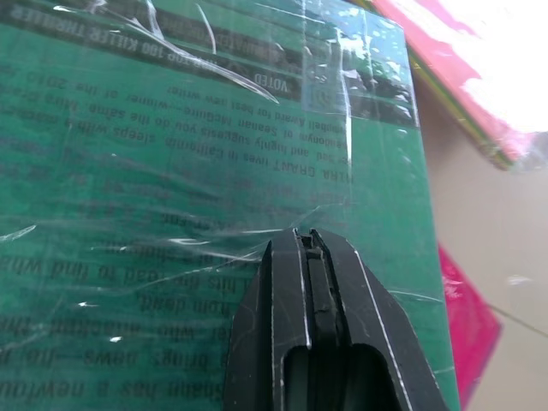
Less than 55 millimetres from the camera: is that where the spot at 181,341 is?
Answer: no
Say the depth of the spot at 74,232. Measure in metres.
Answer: Roughly 0.086 metres from the viewpoint.
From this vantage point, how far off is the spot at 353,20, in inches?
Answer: Its depth is about 6.1 inches.
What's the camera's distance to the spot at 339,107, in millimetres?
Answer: Approximately 130 millimetres.
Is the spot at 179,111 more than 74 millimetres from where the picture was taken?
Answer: yes
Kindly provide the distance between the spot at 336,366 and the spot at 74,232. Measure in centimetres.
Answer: I get 7.1 centimetres.
